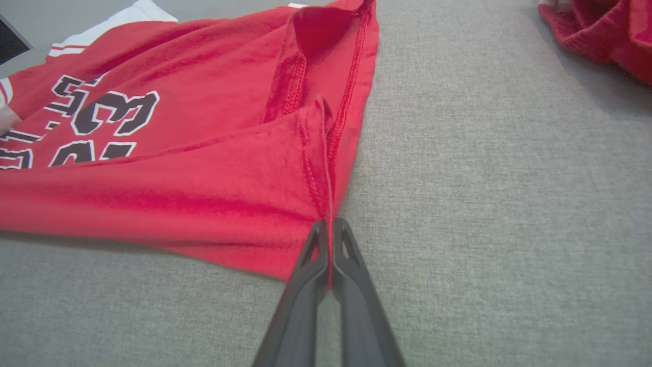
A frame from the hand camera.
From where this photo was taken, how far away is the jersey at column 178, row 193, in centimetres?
The depth is 13.3 cm.
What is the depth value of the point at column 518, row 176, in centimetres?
Maybe 12.3 cm.
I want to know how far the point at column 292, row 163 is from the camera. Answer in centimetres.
That's 12.5 cm.
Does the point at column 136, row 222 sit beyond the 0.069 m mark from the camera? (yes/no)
yes
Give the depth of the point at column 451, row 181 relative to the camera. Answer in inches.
The depth is 5.0 in.
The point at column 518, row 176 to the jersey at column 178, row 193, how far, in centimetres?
My estimate is 17.4 cm.
